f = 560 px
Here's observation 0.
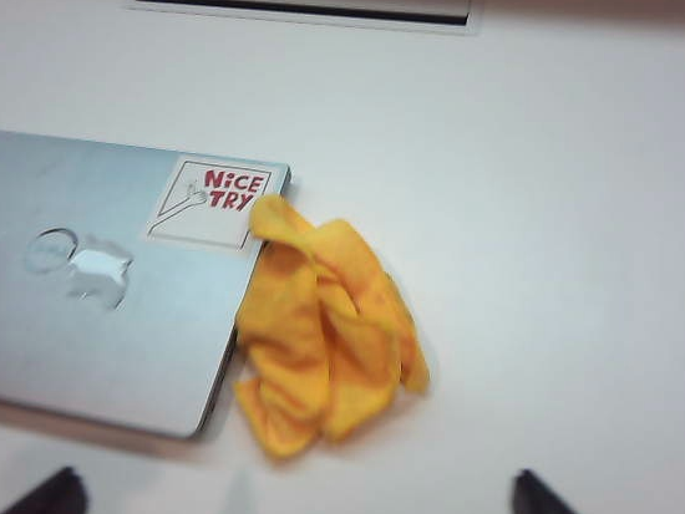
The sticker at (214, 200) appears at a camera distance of forty-five centimetres.
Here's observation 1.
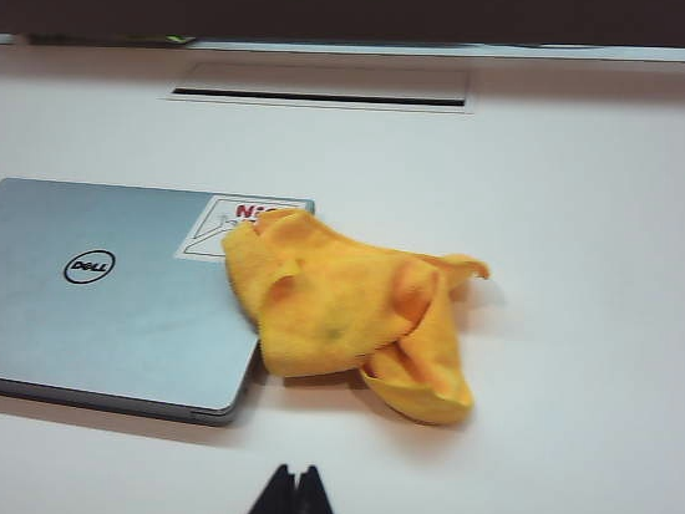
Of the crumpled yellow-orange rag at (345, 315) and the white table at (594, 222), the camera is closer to the crumpled yellow-orange rag.
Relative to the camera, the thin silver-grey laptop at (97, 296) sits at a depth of forty-four centimetres.
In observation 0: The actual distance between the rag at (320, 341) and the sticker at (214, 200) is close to sixteen centimetres.
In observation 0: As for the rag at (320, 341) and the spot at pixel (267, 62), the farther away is the spot at pixel (267, 62).
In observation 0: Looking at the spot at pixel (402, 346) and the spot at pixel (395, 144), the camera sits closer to the spot at pixel (402, 346).
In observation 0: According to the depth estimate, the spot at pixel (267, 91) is fifty-five centimetres from the camera.
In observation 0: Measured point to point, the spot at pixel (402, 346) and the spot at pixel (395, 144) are twenty-one centimetres apart.
